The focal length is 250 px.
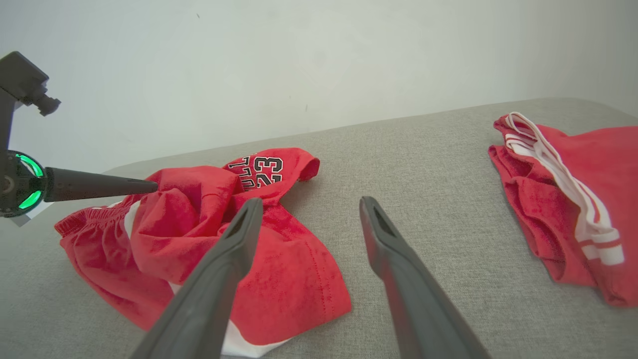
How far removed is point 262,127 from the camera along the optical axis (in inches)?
25.92

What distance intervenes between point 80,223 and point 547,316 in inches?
17.78

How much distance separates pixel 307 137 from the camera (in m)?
0.423

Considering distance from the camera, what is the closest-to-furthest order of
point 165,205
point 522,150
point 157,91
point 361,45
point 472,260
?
point 472,260 → point 165,205 → point 522,150 → point 361,45 → point 157,91

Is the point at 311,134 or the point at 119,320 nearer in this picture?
the point at 119,320

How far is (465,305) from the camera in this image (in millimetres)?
154

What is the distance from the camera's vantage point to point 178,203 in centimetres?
20.1

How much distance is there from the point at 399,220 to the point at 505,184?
0.320ft

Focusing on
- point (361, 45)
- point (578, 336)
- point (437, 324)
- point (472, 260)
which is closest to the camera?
point (437, 324)

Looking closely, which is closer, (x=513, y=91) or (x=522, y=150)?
(x=522, y=150)

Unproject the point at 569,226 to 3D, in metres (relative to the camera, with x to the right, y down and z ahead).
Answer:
(0.180, 0.035, 0.168)

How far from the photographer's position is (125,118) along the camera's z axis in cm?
69.4

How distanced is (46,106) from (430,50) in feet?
1.968

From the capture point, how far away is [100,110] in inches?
27.12

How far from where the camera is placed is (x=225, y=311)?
69 mm

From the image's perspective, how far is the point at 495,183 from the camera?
22.8 centimetres

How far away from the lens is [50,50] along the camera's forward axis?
0.605m

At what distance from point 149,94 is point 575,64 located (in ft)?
3.314

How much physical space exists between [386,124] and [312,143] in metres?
0.128

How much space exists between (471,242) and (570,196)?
0.078m

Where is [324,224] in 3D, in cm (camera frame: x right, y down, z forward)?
(0.6, 4.4, 23.1)

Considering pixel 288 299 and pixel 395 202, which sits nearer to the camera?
pixel 288 299

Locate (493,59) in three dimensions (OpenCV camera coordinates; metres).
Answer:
(0.371, -0.252, 0.503)
